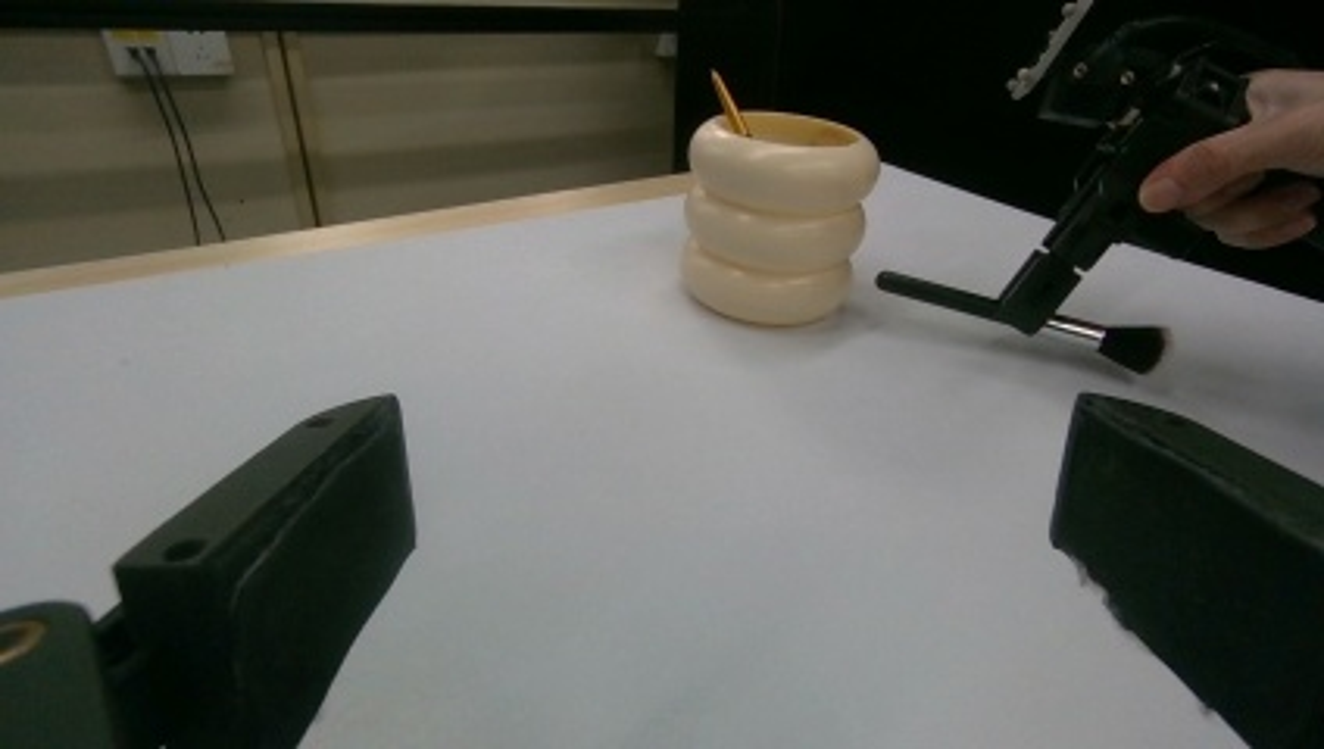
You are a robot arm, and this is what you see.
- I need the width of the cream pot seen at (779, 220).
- Approximately 9.8 centimeters
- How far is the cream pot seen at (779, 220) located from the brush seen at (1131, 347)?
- Approximately 19.0 centimeters
